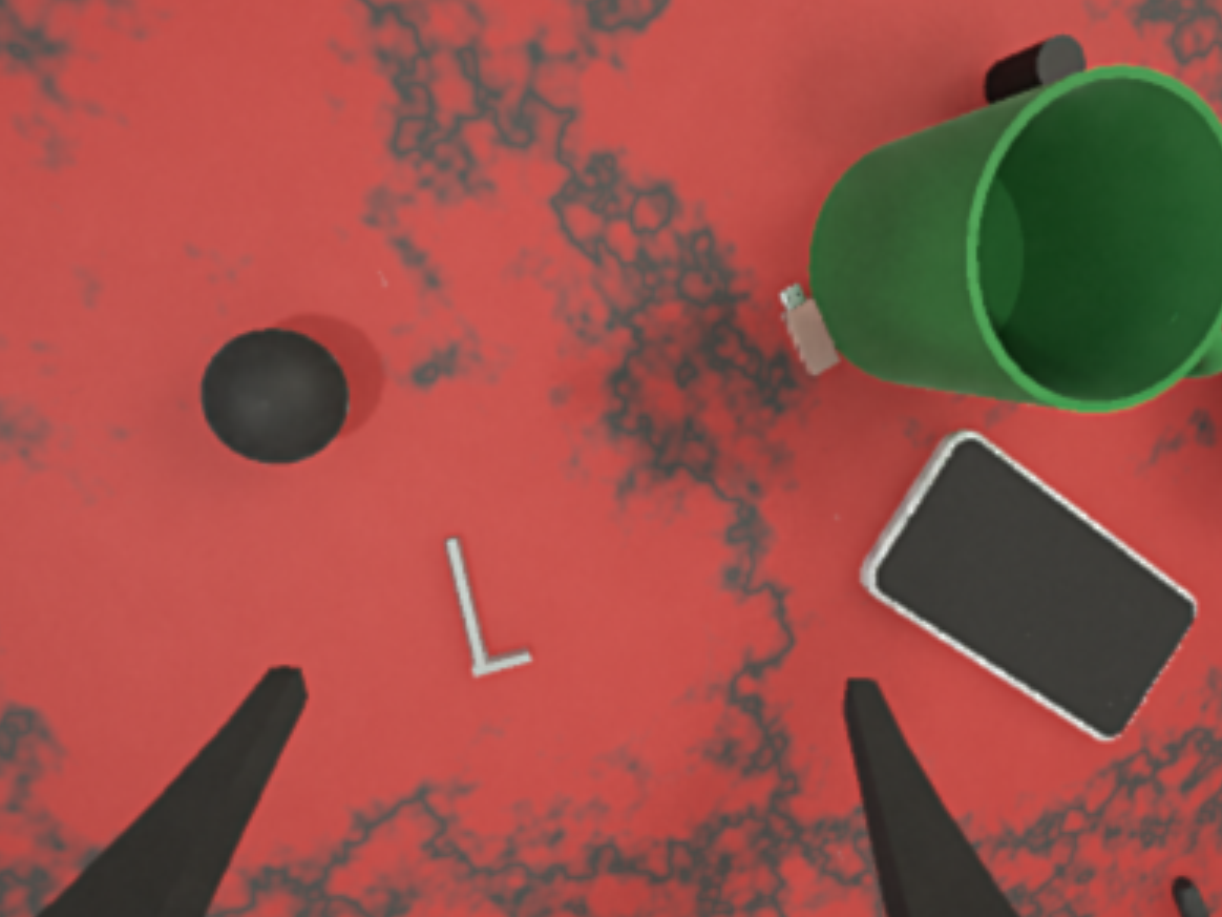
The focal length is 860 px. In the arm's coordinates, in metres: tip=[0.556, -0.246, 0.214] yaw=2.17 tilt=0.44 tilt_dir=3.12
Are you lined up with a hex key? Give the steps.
Hex key: pixel (470, 616)
Where the gripper would land: (479, 441)
Gap right in the picture: about -0.005 m
Gap up in the picture: about -0.058 m
Picture right, in the arm's axes = (cos(yaw), sin(yaw)) = (cos(2.17), sin(2.17)) = (-0.564, 0.826)
Picture up, in the arm's axes = (-sin(yaw), cos(yaw)) = (-0.826, -0.564)
Move = gap right * picture right + gap up * picture up = -0.005 * (-0.564, 0.826) + (-0.058) * (-0.826, -0.564) = (0.051, 0.029) m
New position = tip + move = (0.556, -0.246) + (0.051, 0.029) = (0.607, -0.217) m
Length of the move = sqrt(0.051^2 + 0.029^2) = 0.059 m
Lined up (within 0.02 m)? 0.059 >= 0.02, so no
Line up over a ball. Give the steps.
Ball: pixel (275, 395)
Where the gripper would land: (479, 441)
Gap right in the picture: about -0.056 m
Gap up in the picture: about 0.020 m
Picture right, in the arm's axes = (cos(yaw), sin(yaw)) = (cos(2.17), sin(2.17)) = (-0.564, 0.826)
Picture up, in the arm's axes = (-sin(yaw), cos(yaw)) = (-0.826, -0.564)
Move = gap right * picture right + gap up * picture up = -0.056 * (-0.564, 0.826) + 0.020 * (-0.826, -0.564) = (0.015, -0.058) m
New position = tip + move = (0.556, -0.246) + (0.015, -0.058) = (0.571, -0.304) m
Length of the move = sqrt(0.015^2 + (-0.058)^2) = 0.060 m
Lined up already (within 0.02 m)? 0.060 >= 0.02, so no
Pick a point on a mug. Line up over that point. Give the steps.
Mug: pixel (1059, 247)
Where the gripper would land: (479, 441)
Gap right in the picture: about 0.202 m
Gap up in the picture: about 0.069 m
Picture right, in the arm's axes = (cos(yaw), sin(yaw)) = (cos(2.17), sin(2.17)) = (-0.564, 0.826)
Picture up, in the arm's axes = (-sin(yaw), cos(yaw)) = (-0.826, -0.564)
Move = gap right * picture right + gap up * picture up = 0.202 * (-0.564, 0.826) + 0.069 * (-0.826, -0.564) = (-0.171, 0.128) m
New position = tip + move = (0.556, -0.246) + (-0.171, 0.128) = (0.385, -0.118) m
Length of the move = sqrt((-0.171)^2 + 0.128^2) = 0.214 m
Lined up already (within 0.02 m)? 0.214 >= 0.02, so no
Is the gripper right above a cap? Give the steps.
Cap: pixel (1034, 67)
Where the gripper would land: (479, 441)
Gap right in the picture: about 0.181 m
Gap up in the picture: about 0.126 m
Picture right, in the arm's axes = (cos(yaw), sin(yaw)) = (cos(2.17), sin(2.17)) = (-0.564, 0.826)
Picture up, in the arm's axes = (-sin(yaw), cos(yaw)) = (-0.826, -0.564)
Move = gap right * picture right + gap up * picture up = 0.181 * (-0.564, 0.826) + 0.126 * (-0.826, -0.564) = (-0.206, 0.078) m
New position = tip + move = (0.556, -0.246) + (-0.206, 0.078) = (0.350, -0.168) m
Length of the move = sqrt((-0.206)^2 + 0.078^2) = 0.220 m
Lined up (within 0.02 m)? 0.220 >= 0.02, so no
